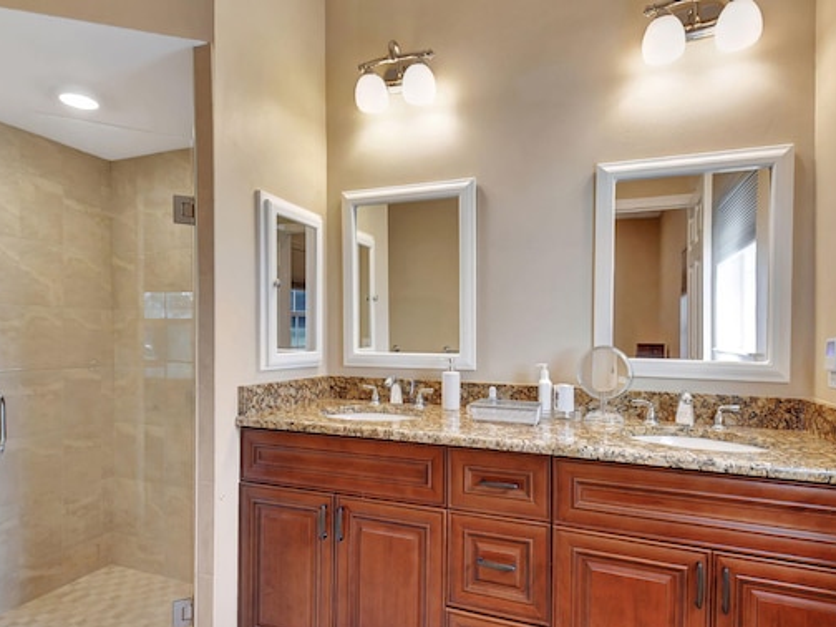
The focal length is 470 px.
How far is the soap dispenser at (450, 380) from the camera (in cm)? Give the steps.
Edge pixels: (451, 356), (451, 411)
Actual size: about 22.6 cm
Size in pixels = 411 - 356 = 55 px
Distance from the camera = focal length * actual size / size in pixels = 470 * 22.6 / 55 = 193.1 cm
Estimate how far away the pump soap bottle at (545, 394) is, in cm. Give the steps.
Edge pixels: (544, 363), (546, 418)
Actual size: about 20.8 cm
Size in pixels = sqrt((546 - 544)^2 + (418 - 363)^2) = 55 px
Distance from the camera = focal length * actual size / size in pixels = 470 * 20.8 / 55 = 177.7 cm
